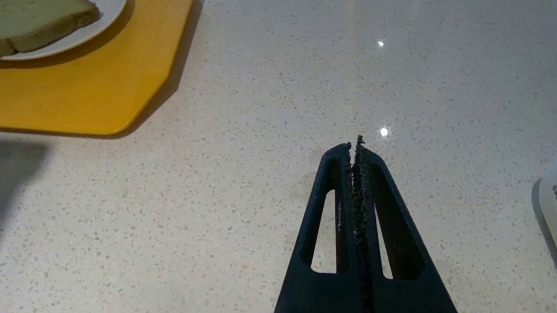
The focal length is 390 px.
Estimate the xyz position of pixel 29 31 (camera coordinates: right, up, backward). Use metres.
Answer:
(-0.276, 0.139, -0.463)

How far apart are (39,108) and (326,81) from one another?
0.315 metres

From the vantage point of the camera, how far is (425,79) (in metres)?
0.458

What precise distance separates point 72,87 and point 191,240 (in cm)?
23.5

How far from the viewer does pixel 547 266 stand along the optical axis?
335 millimetres

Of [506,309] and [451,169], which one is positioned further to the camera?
[451,169]

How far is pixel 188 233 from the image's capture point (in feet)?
1.199

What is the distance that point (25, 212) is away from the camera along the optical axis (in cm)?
38.1

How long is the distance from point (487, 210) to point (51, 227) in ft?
1.371

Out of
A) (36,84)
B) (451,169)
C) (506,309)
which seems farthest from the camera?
(36,84)

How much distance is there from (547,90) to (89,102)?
53.1 cm

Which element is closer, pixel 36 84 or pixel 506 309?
pixel 506 309

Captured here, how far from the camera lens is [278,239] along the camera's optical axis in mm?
360

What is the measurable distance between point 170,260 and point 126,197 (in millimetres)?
81

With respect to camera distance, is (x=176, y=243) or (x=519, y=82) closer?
(x=176, y=243)

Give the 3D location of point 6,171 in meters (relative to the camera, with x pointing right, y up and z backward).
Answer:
(-0.266, -0.016, -0.404)

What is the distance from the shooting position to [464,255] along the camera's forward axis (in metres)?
0.343

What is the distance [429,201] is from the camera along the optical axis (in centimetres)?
37.4

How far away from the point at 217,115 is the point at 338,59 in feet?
0.538

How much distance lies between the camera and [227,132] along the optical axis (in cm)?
42.6

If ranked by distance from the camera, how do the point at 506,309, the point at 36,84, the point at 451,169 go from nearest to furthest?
the point at 506,309 → the point at 451,169 → the point at 36,84

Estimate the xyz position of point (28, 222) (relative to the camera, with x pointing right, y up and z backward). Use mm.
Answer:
(-230, -62, -375)

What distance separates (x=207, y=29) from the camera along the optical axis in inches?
20.20
